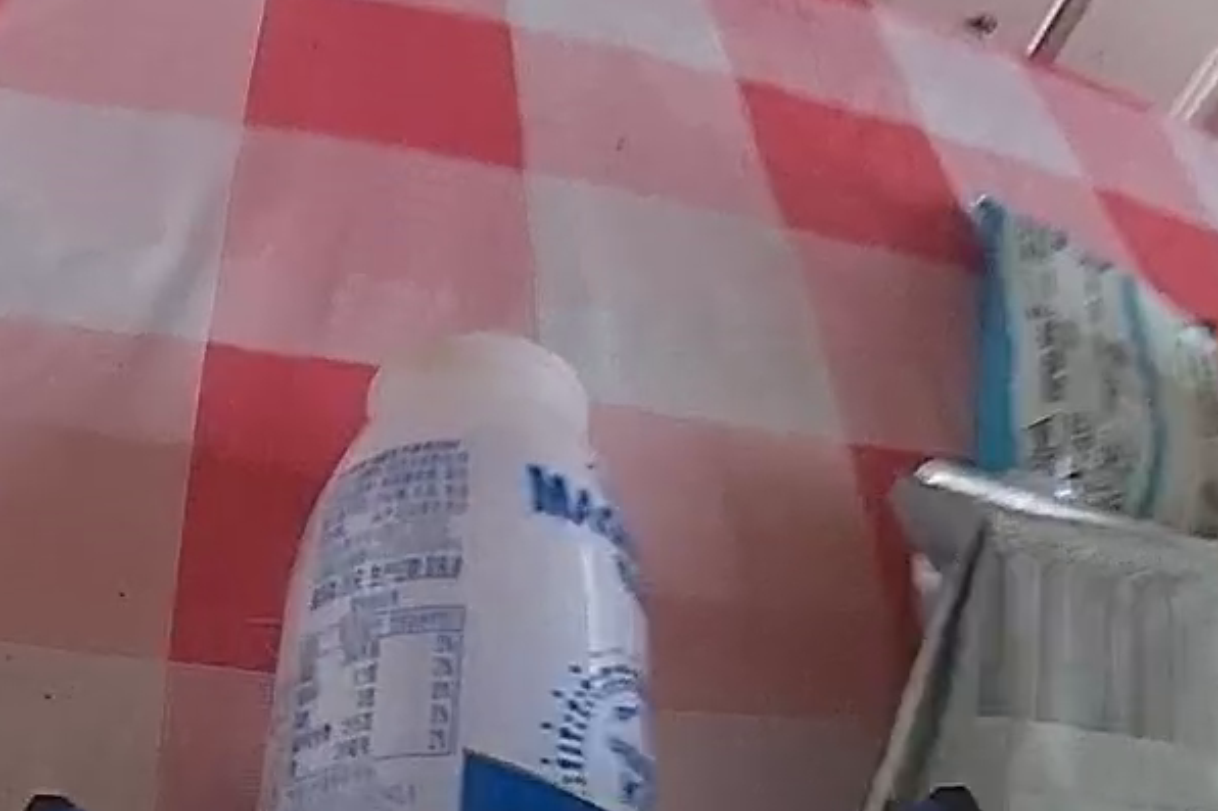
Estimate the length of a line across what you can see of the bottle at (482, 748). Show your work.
True size ~ 3.9 cm
Edges: (271, 731), (652, 763)
Size in the image = sqrt((652 - 271)**2 + (763 - 731)**2) = 382 px
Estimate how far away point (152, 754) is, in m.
0.148
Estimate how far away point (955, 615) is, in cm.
15.9
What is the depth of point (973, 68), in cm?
34.0
